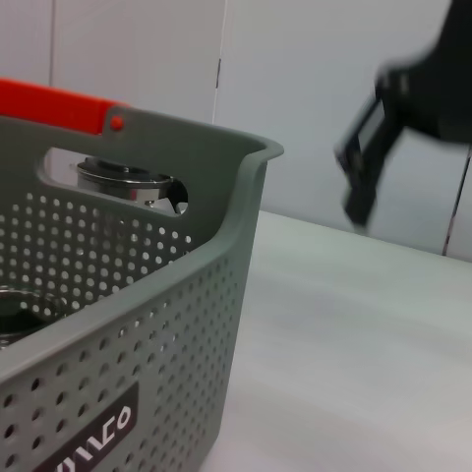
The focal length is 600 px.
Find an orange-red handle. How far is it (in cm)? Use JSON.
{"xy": [31, 102], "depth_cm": 39.4}
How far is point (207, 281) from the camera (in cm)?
27.9
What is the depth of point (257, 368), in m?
0.474
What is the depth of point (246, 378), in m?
0.457
